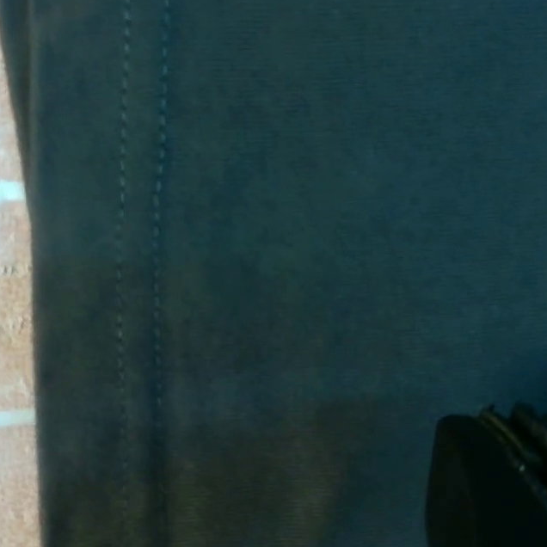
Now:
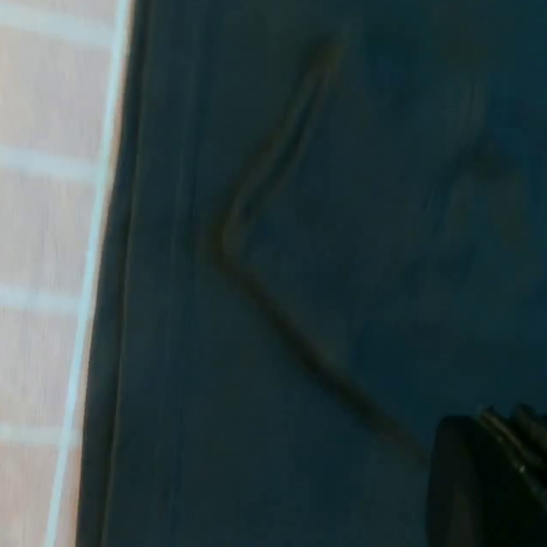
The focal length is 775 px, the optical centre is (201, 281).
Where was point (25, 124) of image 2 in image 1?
out of view
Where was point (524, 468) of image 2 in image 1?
on the gripper
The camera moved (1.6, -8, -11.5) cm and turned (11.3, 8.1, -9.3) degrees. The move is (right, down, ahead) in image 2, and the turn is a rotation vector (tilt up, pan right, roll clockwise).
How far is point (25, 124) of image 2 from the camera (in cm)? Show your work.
Match in image 1: out of view, so can't triangulate
Depth by eye ≈ 23.5 cm
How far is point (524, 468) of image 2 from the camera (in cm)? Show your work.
Match in image 1: it moves with the camera, so can't triangulate
Depth by eye ≈ 9.9 cm
